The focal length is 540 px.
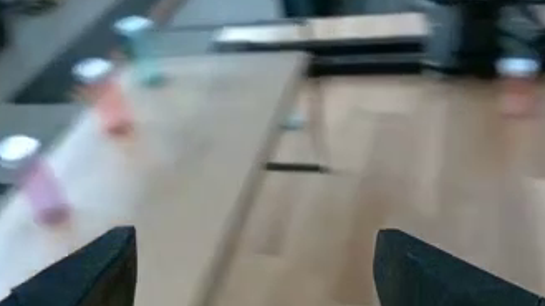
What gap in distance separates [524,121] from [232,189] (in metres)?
0.394

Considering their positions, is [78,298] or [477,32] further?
[477,32]

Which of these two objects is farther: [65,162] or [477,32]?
[477,32]

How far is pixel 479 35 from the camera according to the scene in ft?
2.239

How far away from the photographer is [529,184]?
1.767 ft

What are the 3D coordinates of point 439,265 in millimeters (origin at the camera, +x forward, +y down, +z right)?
(90, 18, 27)

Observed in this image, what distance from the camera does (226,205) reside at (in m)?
0.354

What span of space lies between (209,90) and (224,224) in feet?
0.608

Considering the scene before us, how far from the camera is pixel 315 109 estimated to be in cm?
70.2

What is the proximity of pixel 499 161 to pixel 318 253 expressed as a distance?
0.704 ft

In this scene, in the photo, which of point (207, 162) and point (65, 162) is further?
point (65, 162)

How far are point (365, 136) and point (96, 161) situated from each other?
0.330m

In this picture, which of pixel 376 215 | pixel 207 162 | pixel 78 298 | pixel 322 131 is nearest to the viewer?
pixel 78 298

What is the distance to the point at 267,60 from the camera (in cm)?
51.6

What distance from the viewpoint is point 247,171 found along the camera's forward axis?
38.1 centimetres

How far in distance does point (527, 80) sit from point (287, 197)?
284 millimetres

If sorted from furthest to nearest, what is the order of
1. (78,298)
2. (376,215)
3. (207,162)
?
(376,215), (207,162), (78,298)

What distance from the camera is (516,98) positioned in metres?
0.614

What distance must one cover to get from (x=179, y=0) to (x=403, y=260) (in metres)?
3.590

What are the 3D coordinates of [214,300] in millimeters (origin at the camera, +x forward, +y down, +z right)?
(484, 134, -54)

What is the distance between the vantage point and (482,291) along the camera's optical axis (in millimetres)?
80

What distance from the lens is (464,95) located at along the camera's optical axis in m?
0.671

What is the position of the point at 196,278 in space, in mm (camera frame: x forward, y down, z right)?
(308, 73, -45)
